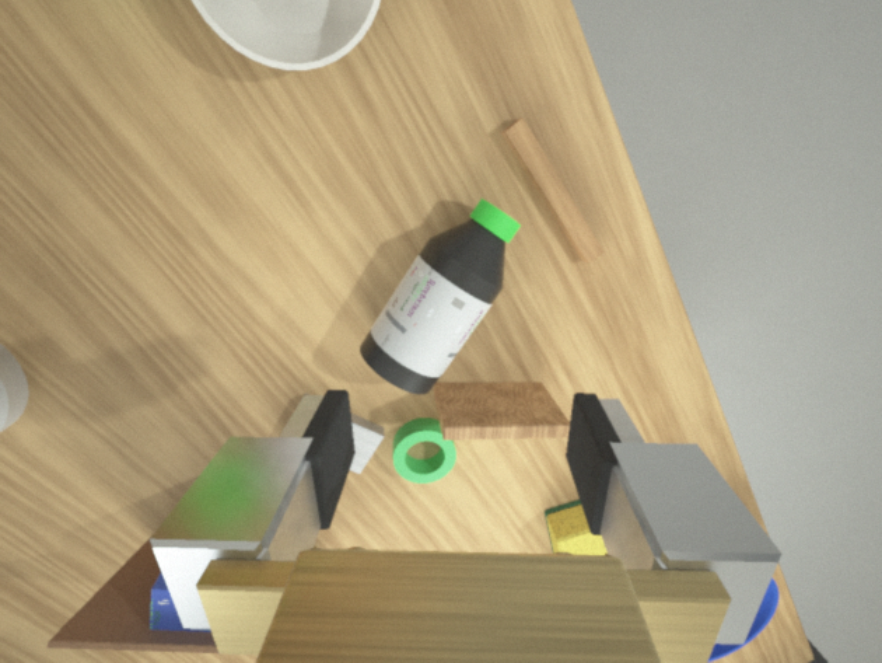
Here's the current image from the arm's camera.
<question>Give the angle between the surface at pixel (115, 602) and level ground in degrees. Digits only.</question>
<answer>68</answer>
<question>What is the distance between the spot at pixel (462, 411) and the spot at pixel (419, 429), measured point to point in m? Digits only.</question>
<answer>0.050</answer>
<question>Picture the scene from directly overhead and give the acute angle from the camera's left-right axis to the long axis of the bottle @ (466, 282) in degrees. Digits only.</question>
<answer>56</answer>
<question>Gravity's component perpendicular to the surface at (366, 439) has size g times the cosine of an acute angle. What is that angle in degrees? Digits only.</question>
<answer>1</answer>
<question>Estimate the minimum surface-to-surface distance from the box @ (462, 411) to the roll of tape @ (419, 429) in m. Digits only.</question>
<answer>0.022</answer>
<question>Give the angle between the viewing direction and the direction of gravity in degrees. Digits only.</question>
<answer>23</answer>
